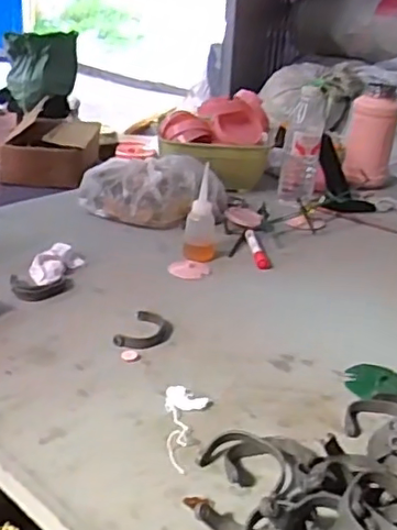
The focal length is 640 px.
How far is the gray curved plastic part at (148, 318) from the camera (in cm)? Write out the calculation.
Endpoints: (113, 336), (171, 335)
Physical size ≈ 7.1 cm
Size in the image = √((171 - 113)² + (336 - 335)²) = 58 px
Depth = focal length × physical size / size in the image = 640 × 7.1 / 58 = 78.3 cm
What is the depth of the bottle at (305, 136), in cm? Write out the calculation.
Endpoints: (312, 84), (293, 201)
Physical size ≈ 22.5 cm
Size in the image = √((312 - 293)² + (201 - 84)²) = 119 px
Depth = focal length × physical size / size in the image = 640 × 22.5 / 119 = 121.0 cm
